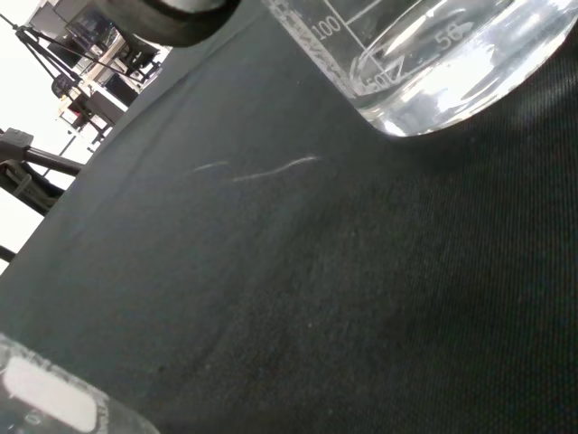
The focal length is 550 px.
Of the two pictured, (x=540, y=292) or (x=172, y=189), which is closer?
(x=540, y=292)

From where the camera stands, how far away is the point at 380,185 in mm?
141

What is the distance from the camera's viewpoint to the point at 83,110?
4622 millimetres

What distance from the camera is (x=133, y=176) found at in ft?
1.274

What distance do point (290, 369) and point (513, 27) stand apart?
3.42 inches

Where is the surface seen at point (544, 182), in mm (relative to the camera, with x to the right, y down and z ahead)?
(46, -6, 101)

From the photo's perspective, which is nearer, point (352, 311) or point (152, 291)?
point (352, 311)

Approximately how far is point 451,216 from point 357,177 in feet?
0.143

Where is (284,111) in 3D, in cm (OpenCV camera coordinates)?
(-0.3, -4.6, 23.8)

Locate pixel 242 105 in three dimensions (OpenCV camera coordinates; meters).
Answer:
(-0.026, -0.061, 0.298)

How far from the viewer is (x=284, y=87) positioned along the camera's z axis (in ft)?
0.859

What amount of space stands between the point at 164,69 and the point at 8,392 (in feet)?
1.994

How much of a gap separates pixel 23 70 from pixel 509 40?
4.997m

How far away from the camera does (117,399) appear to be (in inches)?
6.77

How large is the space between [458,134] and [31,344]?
0.255 m

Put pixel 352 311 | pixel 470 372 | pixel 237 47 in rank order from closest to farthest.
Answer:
pixel 470 372 < pixel 352 311 < pixel 237 47

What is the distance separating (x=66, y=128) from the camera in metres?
4.707

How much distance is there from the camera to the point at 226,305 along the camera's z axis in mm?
160

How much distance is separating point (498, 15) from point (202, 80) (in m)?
0.341

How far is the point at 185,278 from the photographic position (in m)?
0.196

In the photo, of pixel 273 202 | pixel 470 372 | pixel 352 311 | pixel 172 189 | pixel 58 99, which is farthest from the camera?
pixel 58 99

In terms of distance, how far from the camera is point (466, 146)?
125 millimetres

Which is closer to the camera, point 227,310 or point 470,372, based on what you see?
point 470,372
